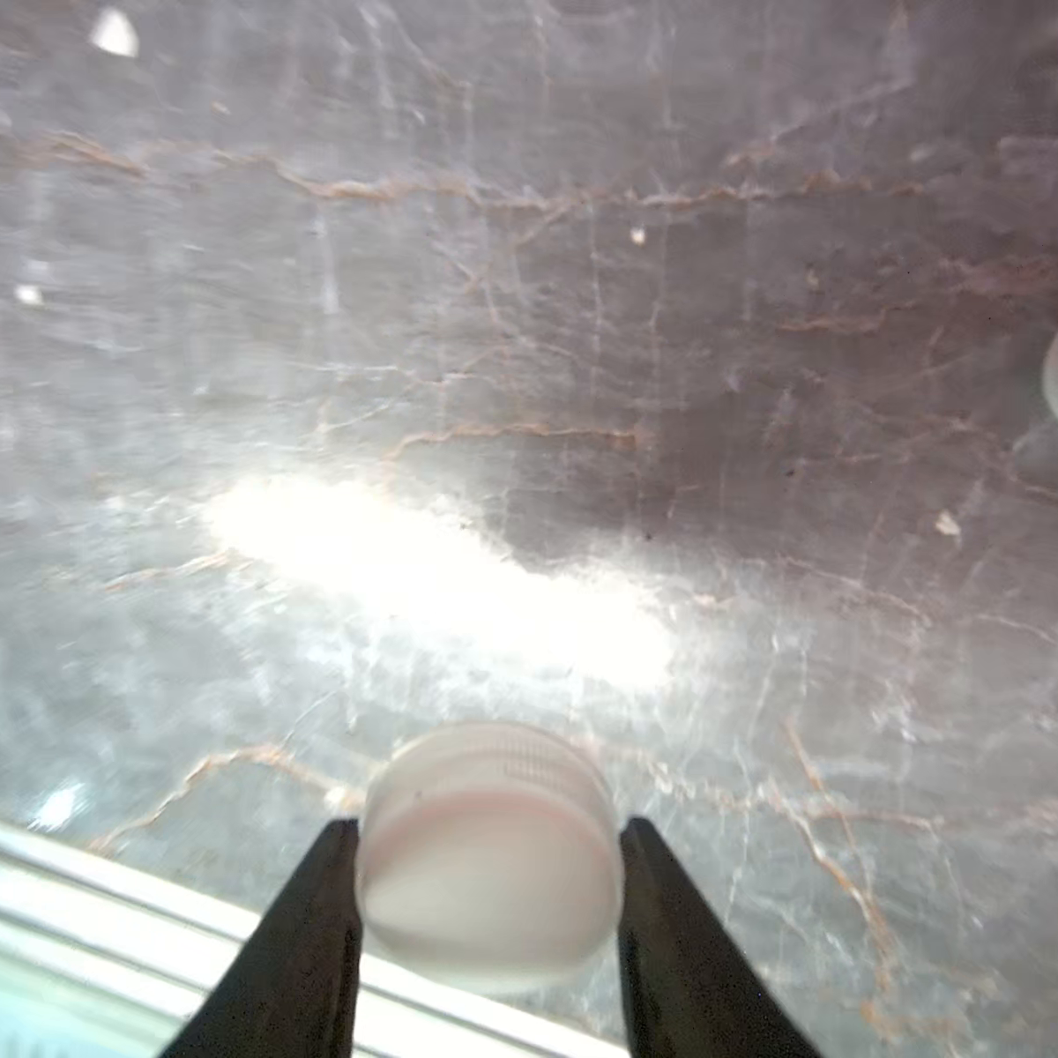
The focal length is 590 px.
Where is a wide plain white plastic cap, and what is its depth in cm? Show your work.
Position in the image: (489, 853)
Endpoints: (356, 858), (620, 858)
Span in pixels = 620 - 356 = 264 px
Actual span ~ 3.8 cm
Depth = focal length * actual span / span in pixels = 590 * 3.8 / 264 = 8.5 cm
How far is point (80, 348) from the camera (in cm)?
15.8
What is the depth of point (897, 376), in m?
0.13
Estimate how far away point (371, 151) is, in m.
0.13
